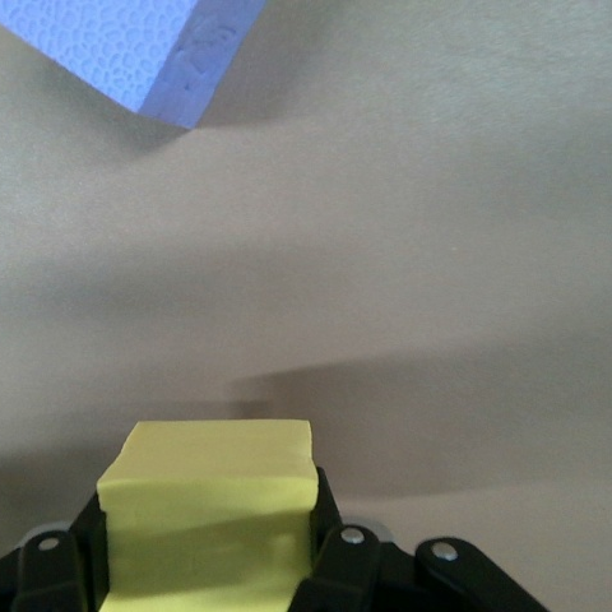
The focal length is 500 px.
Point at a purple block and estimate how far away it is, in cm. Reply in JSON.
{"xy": [160, 56], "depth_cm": 13.7}
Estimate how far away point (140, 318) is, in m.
0.225
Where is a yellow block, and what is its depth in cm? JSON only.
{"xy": [208, 500], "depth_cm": 12.2}
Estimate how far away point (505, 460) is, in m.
0.217
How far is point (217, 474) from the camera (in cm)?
12.4
